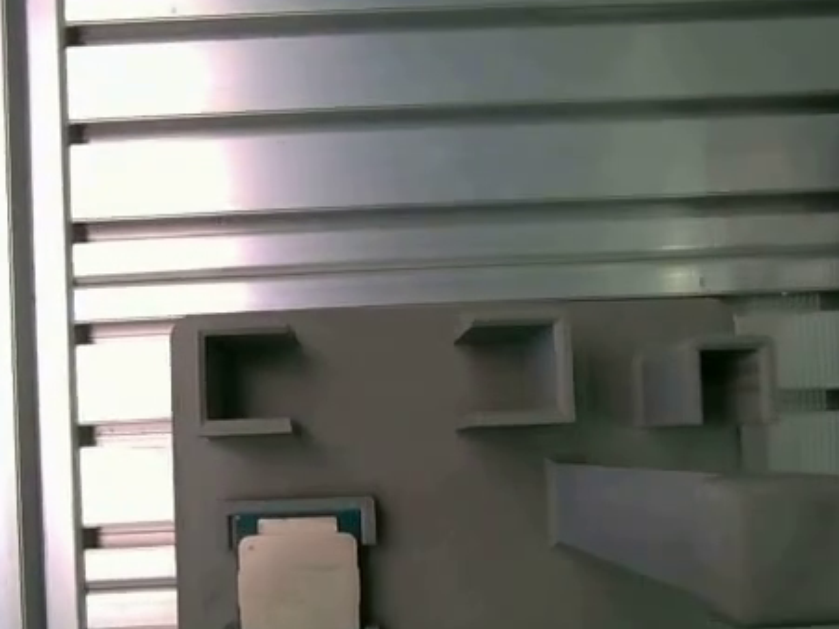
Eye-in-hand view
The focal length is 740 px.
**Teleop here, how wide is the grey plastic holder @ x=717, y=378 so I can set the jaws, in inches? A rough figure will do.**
Roughly 2in

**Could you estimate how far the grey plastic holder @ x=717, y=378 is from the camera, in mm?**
Roughly 267mm

